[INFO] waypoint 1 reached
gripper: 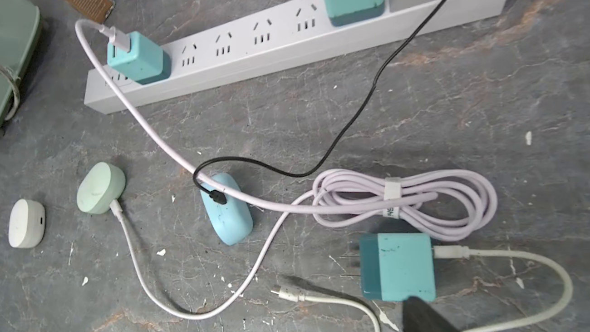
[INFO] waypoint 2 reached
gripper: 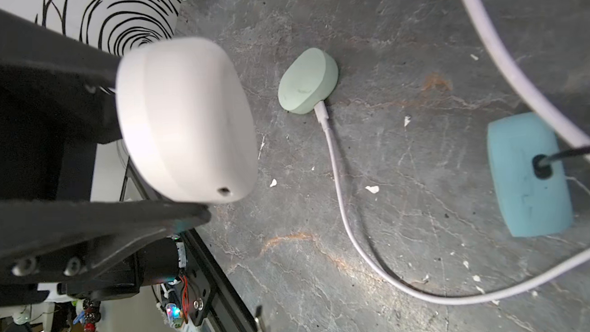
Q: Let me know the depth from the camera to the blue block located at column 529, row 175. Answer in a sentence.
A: The camera is 161 mm from the blue block located at column 529, row 175.
